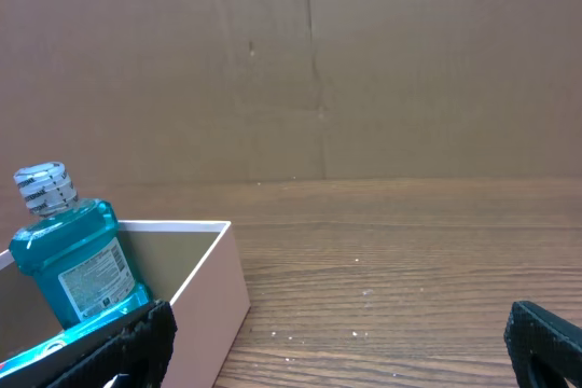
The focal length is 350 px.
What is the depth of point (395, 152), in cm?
60.0
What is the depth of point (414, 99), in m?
0.56
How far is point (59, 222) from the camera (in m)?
0.27
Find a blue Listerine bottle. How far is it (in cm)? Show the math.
Position in the image: (66, 251)
Endpoints: (29, 167), (102, 309)
Apparent size = √((102 − 29)² + (309 − 167)²) = 160 px
Actual size ≈ 13.0 cm
Distance = focal length × actual size / apparent size = 350 × 13.0 / 160 = 28.4 cm
